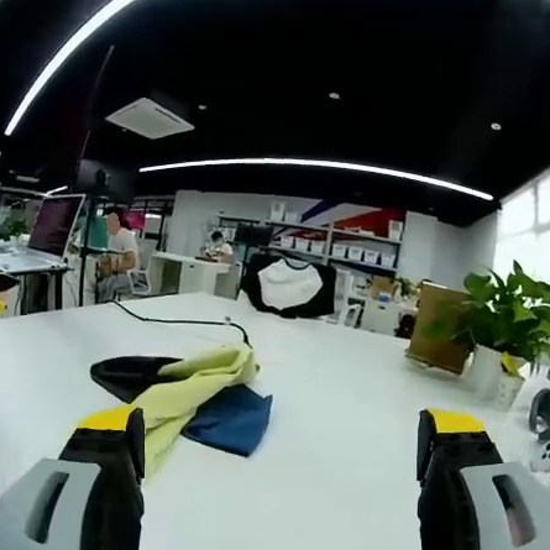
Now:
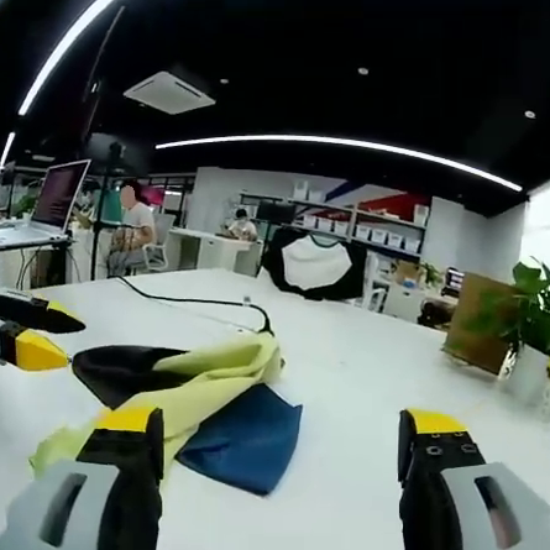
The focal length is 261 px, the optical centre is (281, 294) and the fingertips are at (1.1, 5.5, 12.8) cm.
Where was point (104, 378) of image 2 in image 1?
[118, 382]
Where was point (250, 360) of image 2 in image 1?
[231, 362]
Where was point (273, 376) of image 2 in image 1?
[250, 377]
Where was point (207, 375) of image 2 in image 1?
[200, 373]
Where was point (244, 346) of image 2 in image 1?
[225, 352]
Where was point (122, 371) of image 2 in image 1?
[133, 376]
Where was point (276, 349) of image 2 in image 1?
[251, 353]
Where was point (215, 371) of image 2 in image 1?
[206, 370]
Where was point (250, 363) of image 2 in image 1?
[231, 364]
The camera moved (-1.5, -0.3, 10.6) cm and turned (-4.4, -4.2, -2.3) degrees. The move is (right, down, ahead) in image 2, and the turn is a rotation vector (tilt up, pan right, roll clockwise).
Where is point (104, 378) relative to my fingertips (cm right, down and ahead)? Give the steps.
Same point in image 1: (118, 382)
Lens distortion: large, but it mostly cancels out here
Corrected for the turn = (118, 382) rotated by (4.4, 4.2, 2.3) degrees = (144, 351)
Shift in x = 144 − 104 = 40 px
Pixels from centre = 144 − 281 = -137 px
Depth = (focal length × move right − pixels from centre × move ahead) ÷ shift = (261 × (-1.5) − (-137) × 10.6) ÷ 40 = (-391.5 − (-1452.2)) ÷ 40 = 1060.7 ÷ 40 = 26.5 cm
Right of the camera ≈ -22.6 cm
Down from the camera ≈ 10.8 cm
From the fingertips = (right, down, depth) − fingertips = (-22.6, 10.8, 26.5) − (1.1, 5.5, 12.8) = (-23.7, 5.3, 13.7) cm
If I closed now, would that point be between the fingertips? no
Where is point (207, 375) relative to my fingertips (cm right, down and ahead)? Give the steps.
Same point in image 1: (200, 373)
Lens distortion: too large to triangulate
Estimated depth ≈ 25.5 cm
Right of the camera ≈ -7.7 cm
Down from the camera ≈ 8.4 cm
From the fingertips = (right, down, depth) − fingertips = (-7.7, 8.4, 25.5) − (1.1, 5.5, 12.8) = (-8.8, 2.9, 12.7) cm
If I closed now, would that point be between the fingertips? no
